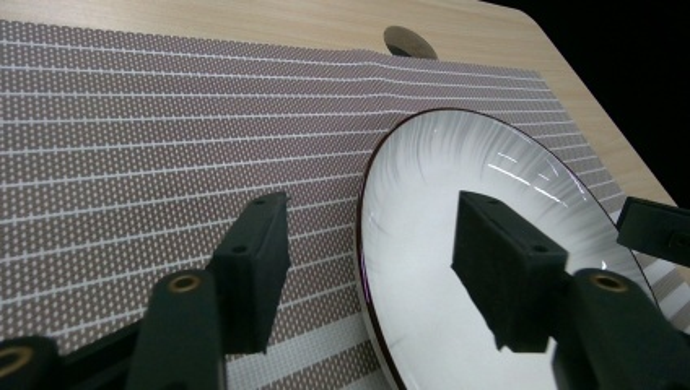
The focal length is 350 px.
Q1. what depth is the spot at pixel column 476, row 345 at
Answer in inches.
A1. Depth: 6 inches.

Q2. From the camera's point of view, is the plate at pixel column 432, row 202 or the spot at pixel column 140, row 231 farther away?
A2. Looks like the plate at pixel column 432, row 202.

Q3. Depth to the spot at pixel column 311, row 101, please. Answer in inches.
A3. 8 inches or so.

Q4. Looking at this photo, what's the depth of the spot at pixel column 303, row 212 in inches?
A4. Its depth is about 6 inches.

